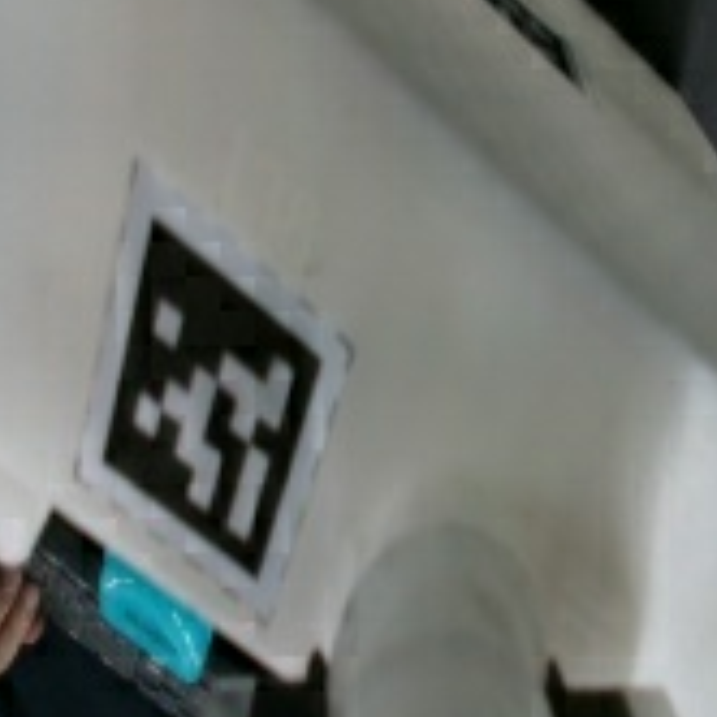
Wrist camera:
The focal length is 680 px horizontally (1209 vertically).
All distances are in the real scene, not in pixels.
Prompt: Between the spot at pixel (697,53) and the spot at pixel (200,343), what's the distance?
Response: I get 14.5 centimeters.

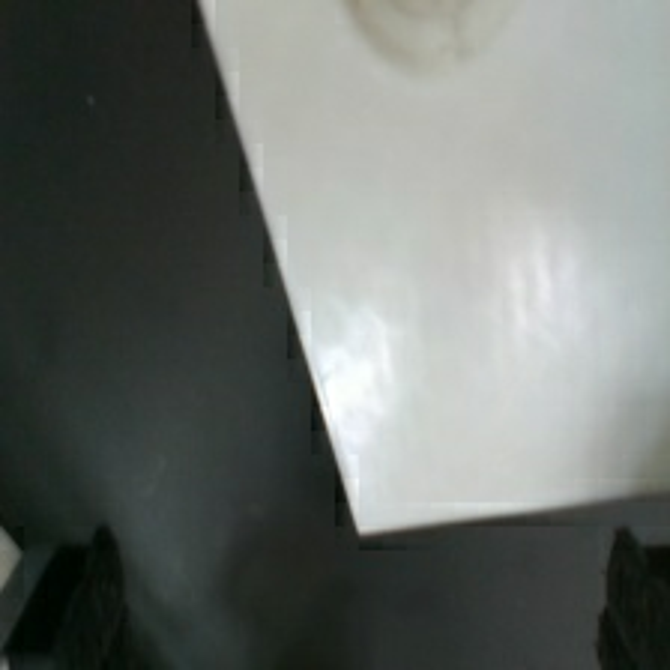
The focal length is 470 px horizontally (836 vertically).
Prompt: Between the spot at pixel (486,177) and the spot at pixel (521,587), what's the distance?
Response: I get 10.0 centimeters.

